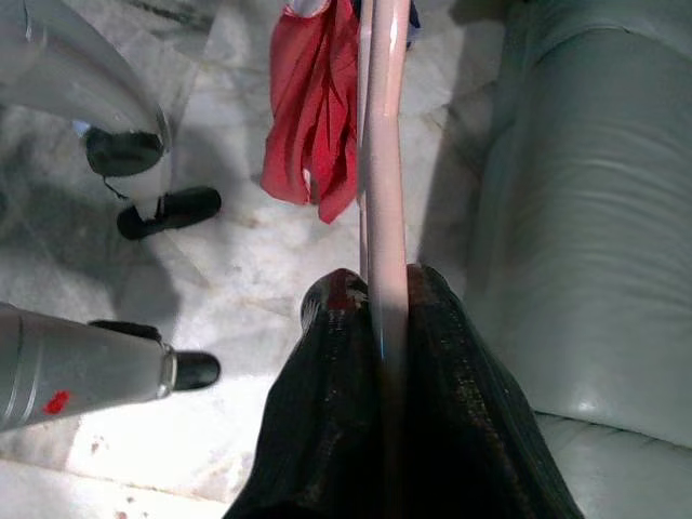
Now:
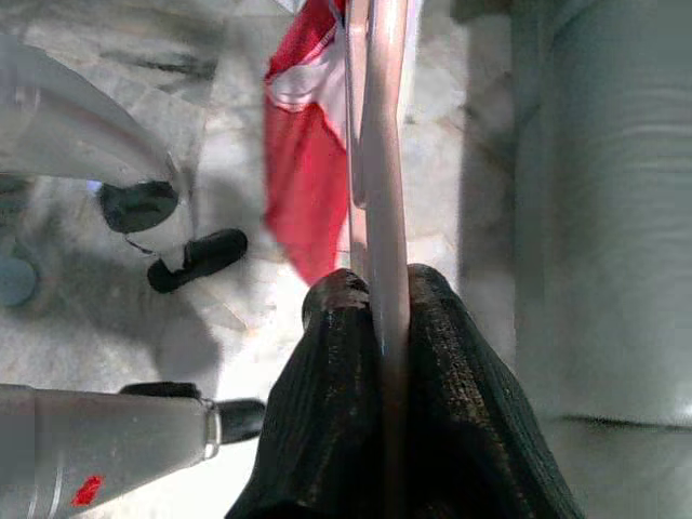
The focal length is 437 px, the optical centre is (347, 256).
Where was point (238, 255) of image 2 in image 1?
[210, 214]
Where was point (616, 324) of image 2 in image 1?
[540, 327]
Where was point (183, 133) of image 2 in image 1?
[171, 84]
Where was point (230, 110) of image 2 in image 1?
[222, 69]
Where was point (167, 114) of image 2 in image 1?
[157, 61]
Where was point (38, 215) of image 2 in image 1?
[9, 142]
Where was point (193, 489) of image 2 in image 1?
[136, 428]
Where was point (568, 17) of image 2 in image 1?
[552, 44]
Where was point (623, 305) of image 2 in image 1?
[549, 311]
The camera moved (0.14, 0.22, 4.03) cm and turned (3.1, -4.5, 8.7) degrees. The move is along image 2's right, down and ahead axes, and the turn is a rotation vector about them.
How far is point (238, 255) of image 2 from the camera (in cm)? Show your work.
Match in image 1: (210, 214)
Lens distortion: small
Corrected for the turn = (210, 214) rotated by (-3.1, 4.5, -8.7) degrees = (244, 256)
Shift in x = 244 - 238 = 6 px, too small to triangulate
Depth ≈ 78.2 cm
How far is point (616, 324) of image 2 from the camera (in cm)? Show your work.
Match in image 1: (540, 327)
Lens distortion: small
Corrected for the turn = (540, 327) rotated by (-3.1, 4.5, -8.7) degrees = (595, 320)
Shift in x = 595 - 616 = -21 px
Pixels from centre = 595 - 347 = 248 px
Depth = (focal length × move right - pixels from centre × move ahead) / shift = (437 × 0.14 - 248 × 4.03) / (-21) = (61.18 - 999.44) / (-21) = -938.26 / (-21) = 44.7 cm
